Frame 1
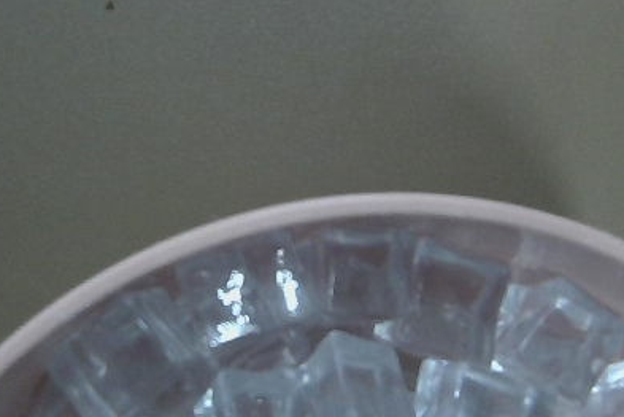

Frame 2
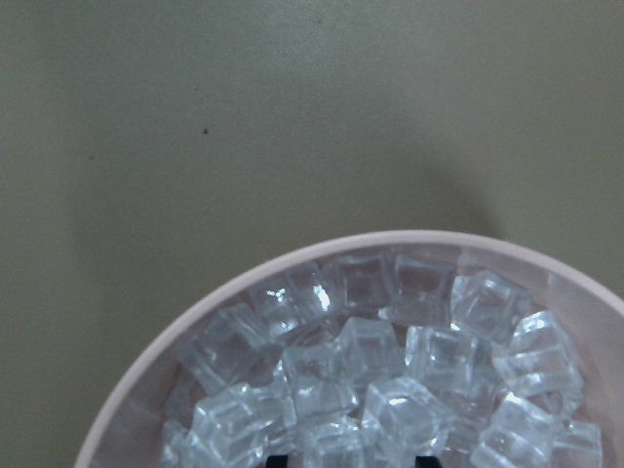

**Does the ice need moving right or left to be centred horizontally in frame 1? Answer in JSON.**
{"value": "left"}

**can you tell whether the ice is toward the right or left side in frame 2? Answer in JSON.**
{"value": "right"}

